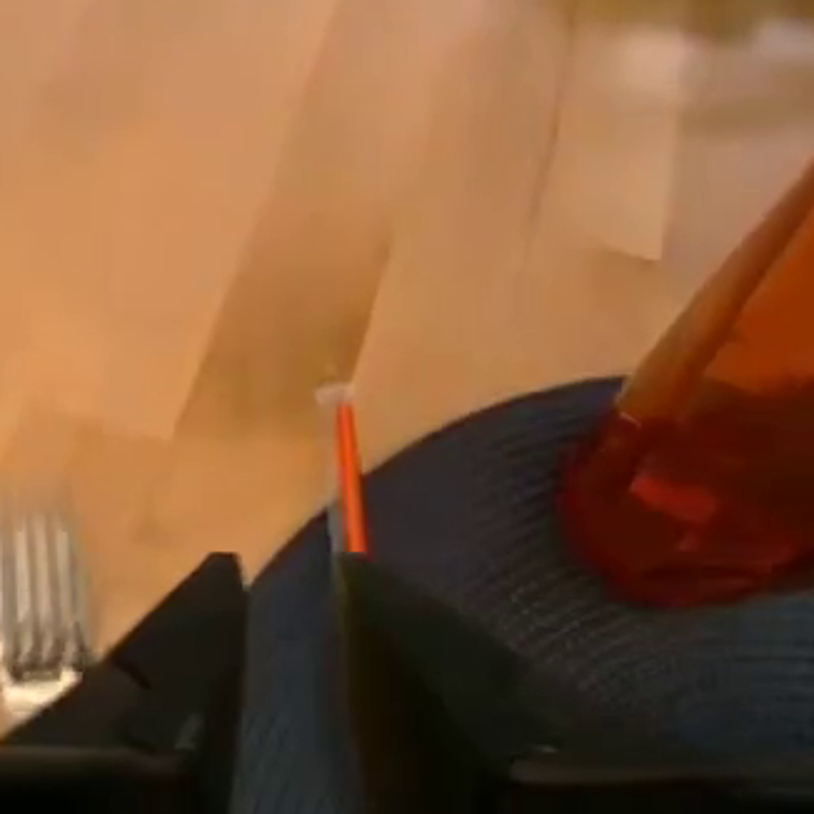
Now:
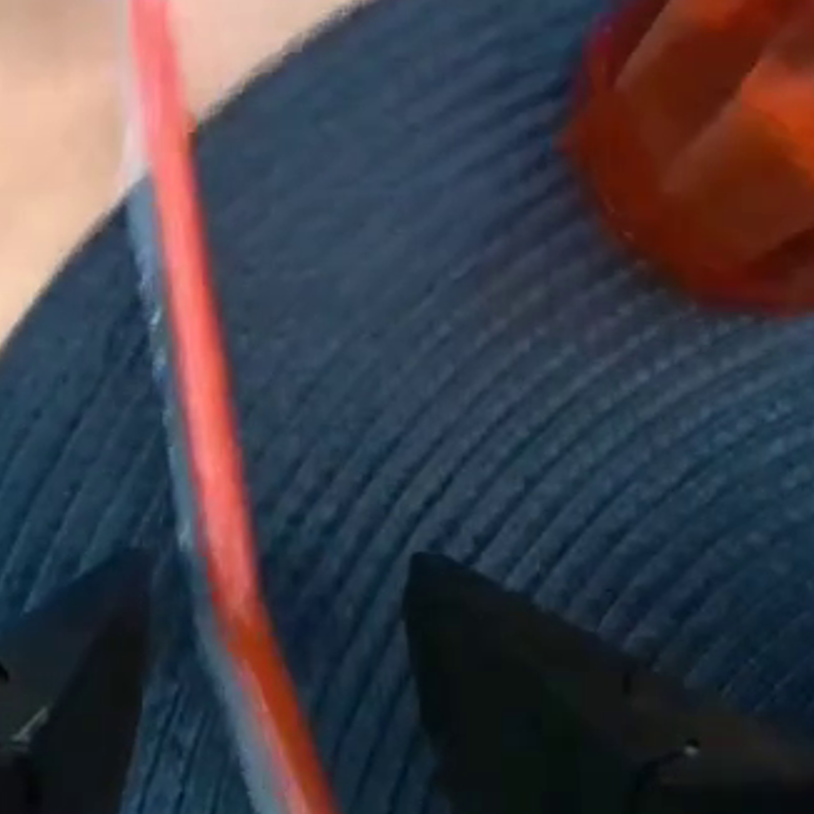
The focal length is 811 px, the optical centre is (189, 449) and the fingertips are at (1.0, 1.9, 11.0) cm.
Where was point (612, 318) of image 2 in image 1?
[575, 600]
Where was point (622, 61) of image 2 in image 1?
[580, 469]
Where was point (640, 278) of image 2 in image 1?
[589, 581]
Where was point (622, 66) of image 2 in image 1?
[580, 471]
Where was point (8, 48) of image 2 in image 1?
[270, 427]
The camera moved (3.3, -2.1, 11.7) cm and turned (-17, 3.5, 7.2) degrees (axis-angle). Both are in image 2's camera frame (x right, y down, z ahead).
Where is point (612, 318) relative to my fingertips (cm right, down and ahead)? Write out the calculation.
Same point in image 1: (575, 600)
Lens distortion: small
Corrected for the turn = (575, 600) rotated by (17, -3.5, -7.2) degrees = (515, 312)
Parallax in x = 515 - 612 = -97 px
Pixels from centre = 515 - 189 = 326 px
Depth = (focal length * move right - pixels from centre * move ahead) / parallax = (811 * 3.3 - 326 * 11.7) / (-97) = (2676.3 - 3814.2) / (-97) = -1137.9 / (-97) = 11.7 cm
Right of the camera = (x - centre x) * depth / focal length = (612 - 189) * 11.7 / 811 = 6.1 cm
Down from the camera = (y - centre y) * depth / focal length = (318 - 449) * 11.7 / 811 = -1.9 cm
From the fingertips = (right, down, depth) - fingertips = (6.1, -1.9, 11.7) - (1.0, 1.9, 11.0) = (5.1, -3.8, 0.7) cm
Between the fingers? no
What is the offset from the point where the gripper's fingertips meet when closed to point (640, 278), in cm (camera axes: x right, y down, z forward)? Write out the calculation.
Same point in image 1: (589, 581)
Lens distortion: small
Corrected for the turn = (589, 581) rotated by (17, -3.5, -7.2) degrees = (529, 292)
Parallax in x = 529 - 640 = -111 px
Pixels from centre = 529 - 189 = 340 px
Depth = (focal length * move right - pixels from centre * move ahead) / parallax = (811 * 3.3 - 340 * 11.7) / (-111) = (2676.3 - 3978) / (-111) = -1301.7 / (-111) = 11.7 cm
Right of the camera = (x - centre x) * depth / focal length = (640 - 189) * 11.7 / 811 = 6.5 cm
Down from the camera = (y - centre y) * depth / focal length = (278 - 449) * 11.7 / 811 = -2.5 cm
From the fingertips = (right, down, depth) - fingertips = (6.5, -2.5, 11.7) - (1.0, 1.9, 11.0) = (5.5, -4.4, 0.7) cm
Between the fingers? no
